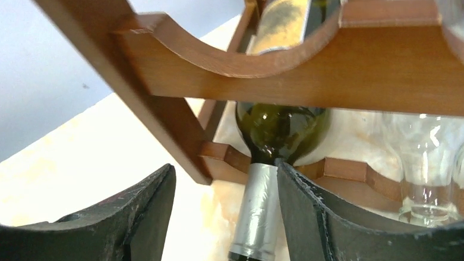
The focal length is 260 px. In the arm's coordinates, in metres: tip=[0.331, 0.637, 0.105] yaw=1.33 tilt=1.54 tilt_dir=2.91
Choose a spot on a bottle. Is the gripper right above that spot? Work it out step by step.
Bottle: pixel (283, 130)
Spot straight below the gripper: (247, 214)
Gap right in the picture ≈ 0.035 m
Gap up in the picture ≈ 0.028 m
Picture right, in the arm's axes = (cos(yaw), sin(yaw)) = (cos(1.33), sin(1.33)) = (0.238, 0.971)
Picture up, in the arm's axes = (-sin(yaw), cos(yaw)) = (-0.971, 0.238)
Move = gap right * picture right + gap up * picture up = 0.035 * (0.238, 0.971) + 0.028 * (-0.971, 0.238) = (-0.019, 0.041) m
Target = tip + move = (0.331, 0.637) + (-0.019, 0.041) = (0.312, 0.678) m
Distance to move = sqrt((-0.019)^2 + 0.041^2) = 0.045 m
Lined up (within 0.02 m)? 0.045 >= 0.02, so no
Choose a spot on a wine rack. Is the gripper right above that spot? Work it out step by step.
Wine rack: pixel (356, 68)
Spot straight below the gripper: (247, 214)
Gap right in the picture ≈ 0.061 m
Gap up in the picture ≈ -0.006 m (measured in the arm's xy plane; from this camera angle, the point appears above the landing spot)
Picture right, in the arm's axes = (cos(yaw), sin(yaw)) = (cos(1.33), sin(1.33)) = (0.238, 0.971)
Picture up, in the arm's axes = (-sin(yaw), cos(yaw)) = (-0.971, 0.238)
Move = gap right * picture right + gap up * picture up = 0.061 * (0.238, 0.971) + (-0.006) * (-0.971, 0.238) = (0.020, 0.058) m
Target = tip + move = (0.331, 0.637) + (0.020, 0.058) = (0.351, 0.695) m
Distance to move = sqrt(0.020^2 + 0.058^2) = 0.061 m
Lined up (within 0.02 m)? 0.061 >= 0.02, so no
